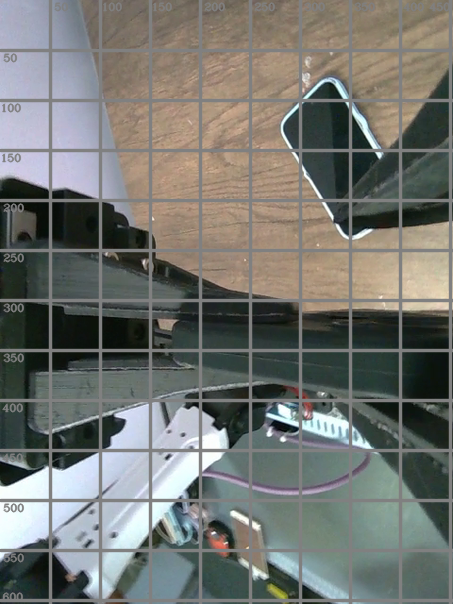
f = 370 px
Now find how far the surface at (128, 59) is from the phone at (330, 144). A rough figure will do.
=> Best guess: 34 cm.
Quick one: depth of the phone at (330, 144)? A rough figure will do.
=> I'd estimate 38 cm.
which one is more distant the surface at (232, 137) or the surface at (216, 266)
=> The surface at (216, 266) lies farther out.
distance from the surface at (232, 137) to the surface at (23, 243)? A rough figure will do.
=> It's about 40 cm.
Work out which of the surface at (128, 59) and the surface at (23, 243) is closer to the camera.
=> The surface at (23, 243) sits closer.
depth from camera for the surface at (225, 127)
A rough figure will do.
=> That's 46 cm.
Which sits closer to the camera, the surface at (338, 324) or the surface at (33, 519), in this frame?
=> Closer: the surface at (338, 324)
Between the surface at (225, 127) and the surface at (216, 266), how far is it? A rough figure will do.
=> About 19 cm apart.
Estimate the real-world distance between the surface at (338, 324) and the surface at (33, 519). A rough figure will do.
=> About 75 cm, straight-line.
